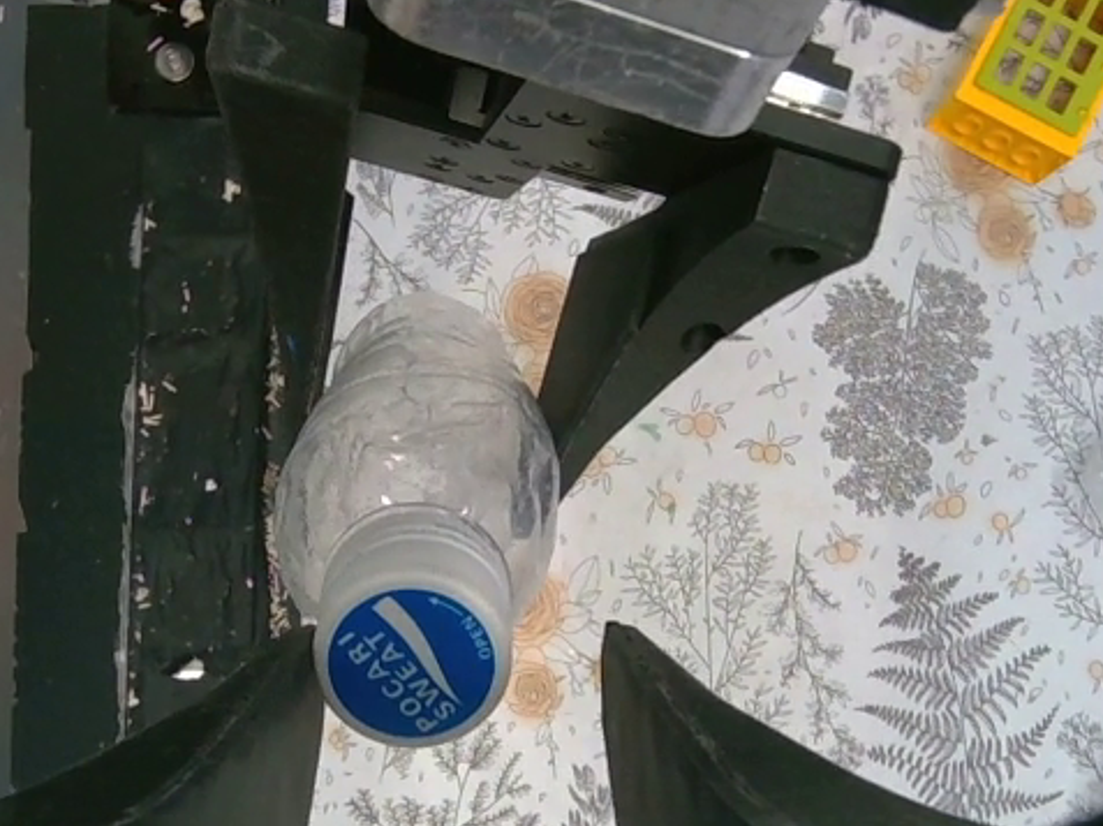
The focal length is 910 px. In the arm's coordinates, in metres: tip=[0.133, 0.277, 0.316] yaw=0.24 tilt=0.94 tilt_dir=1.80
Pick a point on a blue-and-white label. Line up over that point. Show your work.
Blue-and-white label: at (412, 660)
Where the gripper would land: (464, 643)
Gap right in the image ≈ -0.008 m
Gap up in the image ≈ -0.001 m
Image right, in the arm's axes = (cos(yaw), sin(yaw)) = (cos(0.24), sin(0.24)) = (0.971, 0.238)
Image up, in the arm's axes = (-sin(yaw), cos(yaw)) = (-0.238, 0.971)
Move = gap right × image right + gap up × image up = -0.008 × (0.971, 0.238) + (-0.001) × (-0.238, 0.971) = (-0.008, -0.003) m
Goal = tip + move = (0.133, 0.277) + (-0.008, -0.003) = (0.125, 0.274) m
Distance to move = √((-0.008)² + (-0.003)²) = 0.009 m
Lined up to begin with (within 0.02 m)? 0.009 < 0.02, so yes
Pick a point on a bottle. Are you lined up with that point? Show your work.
Bottle: at (417, 491)
Where the gripper would land: (464, 643)
Gap right in the image ≈ -0.008 m
Gap up in the image ≈ 0.027 m
Image right, in the arm's axes = (cos(yaw), sin(yaw)) = (cos(0.24), sin(0.24)) = (0.971, 0.238)
Image up, in the arm's axes = (-sin(yaw), cos(yaw)) = (-0.238, 0.971)
Move = gap right × image right + gap up × image up = -0.008 × (0.971, 0.238) + 0.027 × (-0.238, 0.971) = (-0.014, 0.024) m
Goal = tip + move = (0.133, 0.277) + (-0.014, 0.024) = (0.119, 0.301) m
Distance to move = √((-0.014)² + 0.024²) = 0.028 m
Lined up (within 0.02 m)? 0.028 ≥ 0.02, so no
